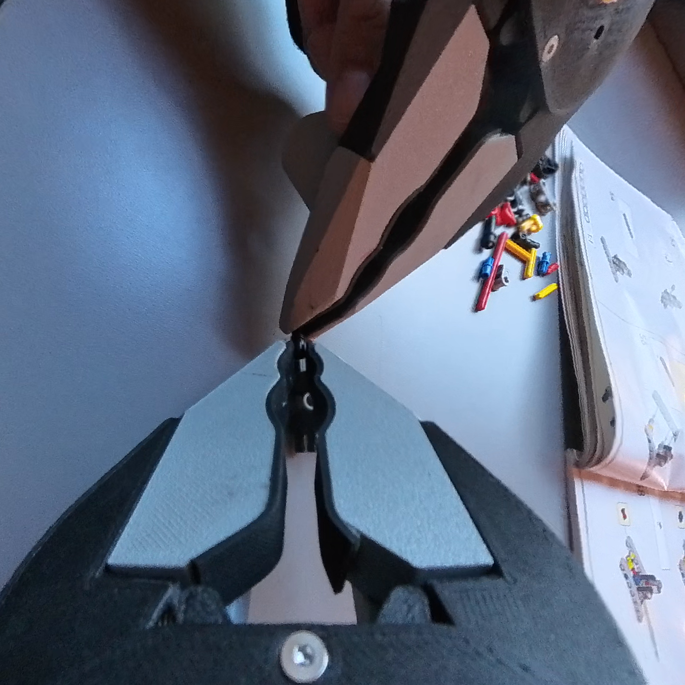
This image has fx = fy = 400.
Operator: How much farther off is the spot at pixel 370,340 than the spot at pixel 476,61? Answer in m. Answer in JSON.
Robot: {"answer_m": 0.076}
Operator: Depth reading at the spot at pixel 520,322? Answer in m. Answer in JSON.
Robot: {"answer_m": 0.267}
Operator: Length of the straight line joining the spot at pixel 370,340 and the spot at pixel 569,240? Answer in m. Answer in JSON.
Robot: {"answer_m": 0.203}
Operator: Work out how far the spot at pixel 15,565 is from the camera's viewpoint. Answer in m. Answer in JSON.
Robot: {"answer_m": 0.100}
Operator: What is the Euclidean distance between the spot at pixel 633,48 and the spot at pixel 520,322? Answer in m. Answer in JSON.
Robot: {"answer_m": 0.419}
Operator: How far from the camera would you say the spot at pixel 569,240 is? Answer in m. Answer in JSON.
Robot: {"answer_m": 0.317}
